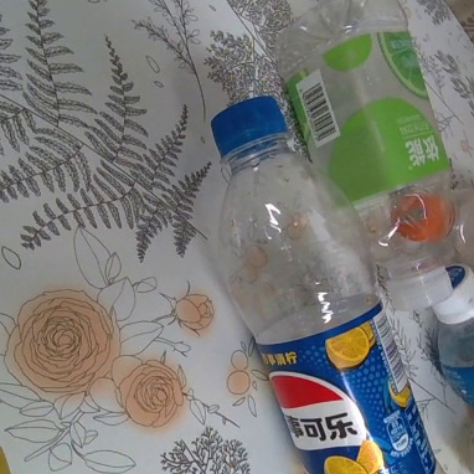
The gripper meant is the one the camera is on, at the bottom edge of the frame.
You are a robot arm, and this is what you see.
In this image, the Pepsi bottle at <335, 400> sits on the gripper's right.
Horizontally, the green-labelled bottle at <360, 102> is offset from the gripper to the right.
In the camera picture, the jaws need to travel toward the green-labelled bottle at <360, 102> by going up.
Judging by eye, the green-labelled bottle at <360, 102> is 22.7 cm from the camera.
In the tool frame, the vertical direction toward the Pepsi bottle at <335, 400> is down.
